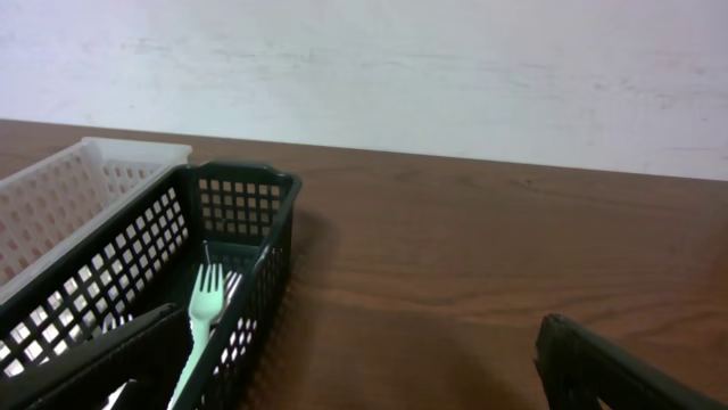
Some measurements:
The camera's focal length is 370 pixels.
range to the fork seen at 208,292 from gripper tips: 0.26 m
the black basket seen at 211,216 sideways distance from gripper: left: 0.15 m
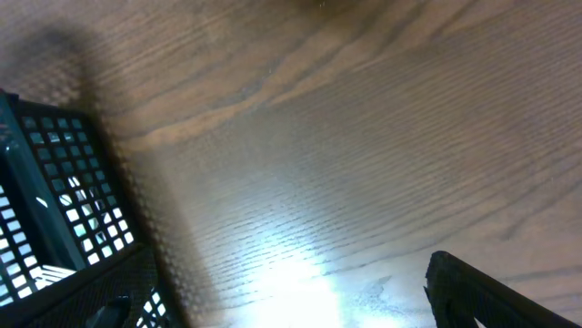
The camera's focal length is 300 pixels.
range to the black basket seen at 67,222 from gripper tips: 0.19 m
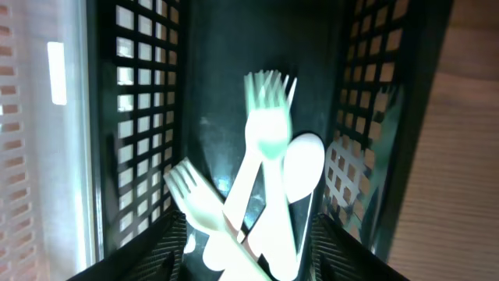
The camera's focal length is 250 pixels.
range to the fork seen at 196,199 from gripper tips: 0.09 m
